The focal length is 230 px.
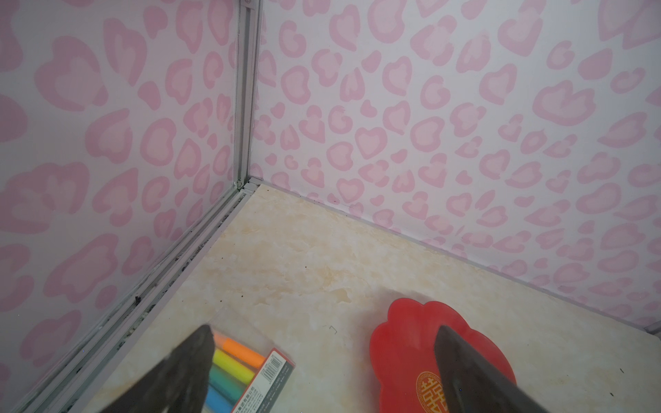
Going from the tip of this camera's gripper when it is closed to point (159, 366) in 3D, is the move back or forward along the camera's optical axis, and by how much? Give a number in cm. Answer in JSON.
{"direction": "back", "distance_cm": 2.2}

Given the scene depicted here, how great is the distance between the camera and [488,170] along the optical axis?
514 mm

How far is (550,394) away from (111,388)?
26.75 inches

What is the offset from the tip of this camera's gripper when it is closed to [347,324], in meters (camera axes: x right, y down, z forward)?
(0.046, 0.142, 0.312)

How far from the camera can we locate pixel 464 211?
576 millimetres

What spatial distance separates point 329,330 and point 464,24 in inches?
21.29

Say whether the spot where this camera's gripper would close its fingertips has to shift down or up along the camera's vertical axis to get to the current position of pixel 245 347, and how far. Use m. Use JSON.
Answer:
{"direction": "down", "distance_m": 0.137}

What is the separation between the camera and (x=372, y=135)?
52.8 cm

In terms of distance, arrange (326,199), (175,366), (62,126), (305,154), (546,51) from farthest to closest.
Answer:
(326,199) → (305,154) → (546,51) → (62,126) → (175,366)

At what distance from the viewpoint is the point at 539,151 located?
473 millimetres

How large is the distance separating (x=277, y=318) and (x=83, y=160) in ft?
1.05

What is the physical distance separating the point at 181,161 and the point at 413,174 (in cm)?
49.3

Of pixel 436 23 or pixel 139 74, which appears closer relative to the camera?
pixel 139 74

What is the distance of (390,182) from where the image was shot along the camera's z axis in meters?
0.58

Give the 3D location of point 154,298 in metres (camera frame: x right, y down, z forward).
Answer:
(-0.268, 0.138, 0.372)

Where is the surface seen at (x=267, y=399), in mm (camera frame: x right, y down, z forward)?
(-68, 227, 291)

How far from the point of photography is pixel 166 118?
35.7cm

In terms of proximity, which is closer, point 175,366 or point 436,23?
point 175,366

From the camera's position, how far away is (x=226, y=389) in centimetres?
29.0

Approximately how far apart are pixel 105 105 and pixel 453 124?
22.39 inches

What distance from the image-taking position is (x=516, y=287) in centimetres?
59.1

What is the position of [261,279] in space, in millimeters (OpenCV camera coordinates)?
(-110, 124, 422)

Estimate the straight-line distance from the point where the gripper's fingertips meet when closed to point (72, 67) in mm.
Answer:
332

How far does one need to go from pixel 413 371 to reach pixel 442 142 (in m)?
0.42

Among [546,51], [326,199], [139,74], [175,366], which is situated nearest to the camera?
[175,366]

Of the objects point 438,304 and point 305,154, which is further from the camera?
point 305,154

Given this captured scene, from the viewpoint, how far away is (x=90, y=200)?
28.6cm
